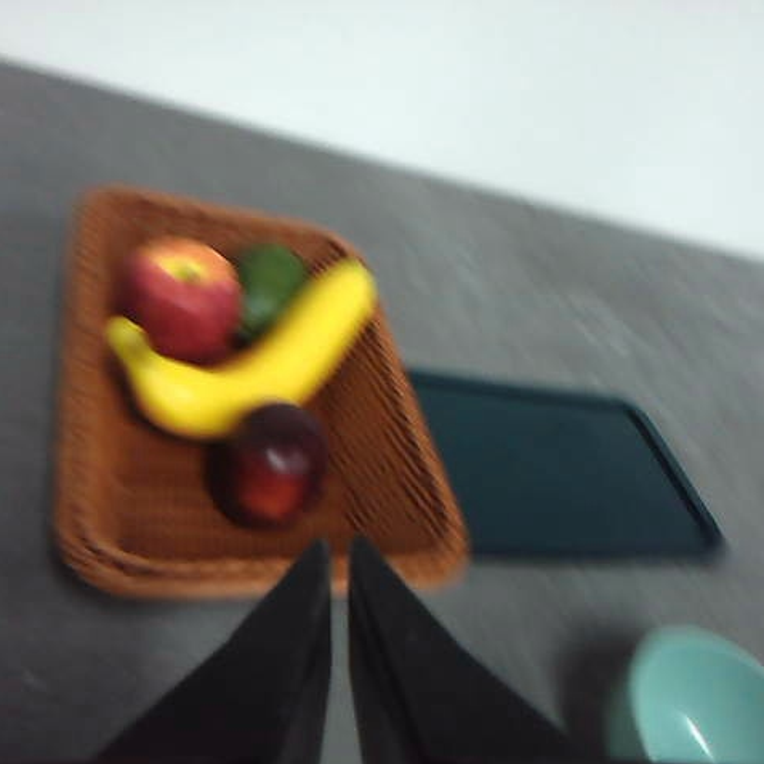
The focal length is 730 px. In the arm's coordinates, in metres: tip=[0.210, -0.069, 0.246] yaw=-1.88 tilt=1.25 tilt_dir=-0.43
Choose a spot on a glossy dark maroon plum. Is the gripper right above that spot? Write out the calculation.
Glossy dark maroon plum: at (271, 465)
Spot straight below the gripper: below the image
Error right in the image ≈ 0.020 m
Error up in the image ≈ 0.170 m
Image right, in the arm's axes = (cos(yaw), sin(yaw)) = (cos(-1.88), sin(-1.88)) = (-0.304, -0.953)
Image up, in the arm's axes = (-sin(yaw), cos(yaw)) = (0.953, -0.304)
Move = error right · image right + error up · image up = 0.020 · (-0.304, -0.953) + 0.170 · (0.953, -0.304) = (0.156, -0.071) m
Goal = tip + move = (0.210, -0.069) + (0.156, -0.071) = (0.366, -0.140) m
Length of the move = √(0.156² + (-0.071)²) = 0.171 m
Lined up (within 0.02 m)? 0.171 ≥ 0.02, so no
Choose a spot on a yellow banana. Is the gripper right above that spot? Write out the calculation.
Yellow banana: at (241, 361)
Spot straight below the gripper: below the image
Error right in the image ≈ -0.001 m
Error up in the image ≈ 0.254 m
Image right, in the arm's axes = (cos(yaw), sin(yaw)) = (cos(-1.88), sin(-1.88)) = (-0.304, -0.953)
Image up, in the arm's axes = (-sin(yaw), cos(yaw)) = (0.953, -0.304)
Move = error right · image right + error up · image up = -0.001 · (-0.304, -0.953) + 0.254 · (0.953, -0.304) = (0.242, -0.076) m
Goal = tip + move = (0.210, -0.069) + (0.242, -0.076) = (0.452, -0.145) m
Length of the move = √(0.242² + (-0.076)²) = 0.254 m
Lined up (within 0.02 m)? 0.254 ≥ 0.02, so no
